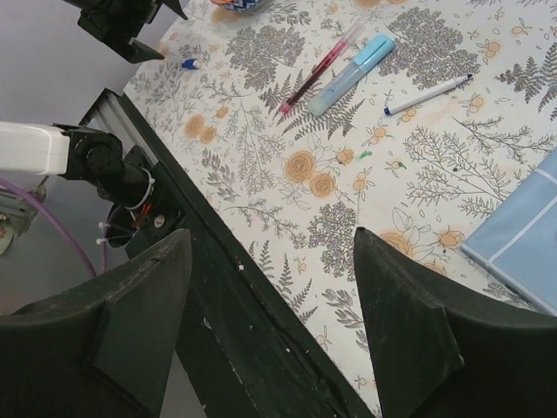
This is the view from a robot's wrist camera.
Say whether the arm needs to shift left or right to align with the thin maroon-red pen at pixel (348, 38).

right

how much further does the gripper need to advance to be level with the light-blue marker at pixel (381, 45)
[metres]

0.312 metres

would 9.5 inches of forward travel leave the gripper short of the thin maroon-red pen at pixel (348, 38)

yes

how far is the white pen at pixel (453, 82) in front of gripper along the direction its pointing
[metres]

0.234 metres

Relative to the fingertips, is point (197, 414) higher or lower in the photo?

lower

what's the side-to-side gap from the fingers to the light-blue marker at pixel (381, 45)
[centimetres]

right: 11.6 centimetres

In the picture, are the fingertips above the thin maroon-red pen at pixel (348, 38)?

no

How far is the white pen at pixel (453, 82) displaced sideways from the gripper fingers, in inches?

right: 6.8 inches

